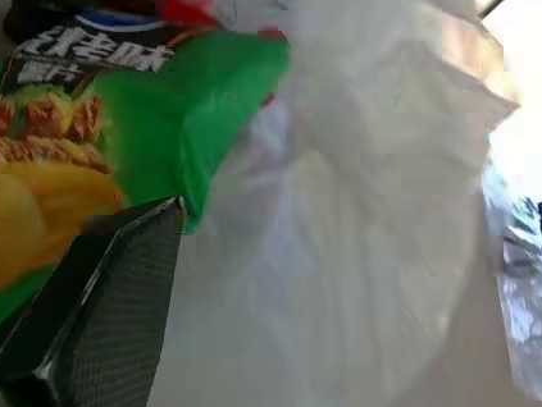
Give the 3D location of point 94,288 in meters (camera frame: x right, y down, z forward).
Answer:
(-0.023, 0.011, 0.068)

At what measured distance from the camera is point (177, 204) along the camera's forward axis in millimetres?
104

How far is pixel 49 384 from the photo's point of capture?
0.198 feet

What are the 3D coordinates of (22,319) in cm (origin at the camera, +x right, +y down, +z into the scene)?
(-3.1, 1.5, 6.7)

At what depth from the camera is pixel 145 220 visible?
0.085 m

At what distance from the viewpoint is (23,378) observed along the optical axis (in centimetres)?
5.9

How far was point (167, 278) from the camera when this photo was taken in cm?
9.7

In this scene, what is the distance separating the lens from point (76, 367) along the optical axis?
0.063m

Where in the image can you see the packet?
(74,124)

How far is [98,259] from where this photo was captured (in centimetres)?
7.2

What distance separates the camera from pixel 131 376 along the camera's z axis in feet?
0.257
